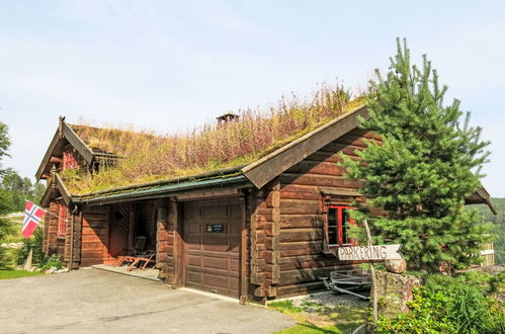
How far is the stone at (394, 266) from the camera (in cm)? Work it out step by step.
Edges: (384, 266), (406, 266)
Physical size ~ 31.0 cm
Apparent size = 406 - 384 = 22 px
Focal length ~ 400 px
Distance = focal length * physical size / apparent size = 400 * 31.0 / 22 = 563.6 cm
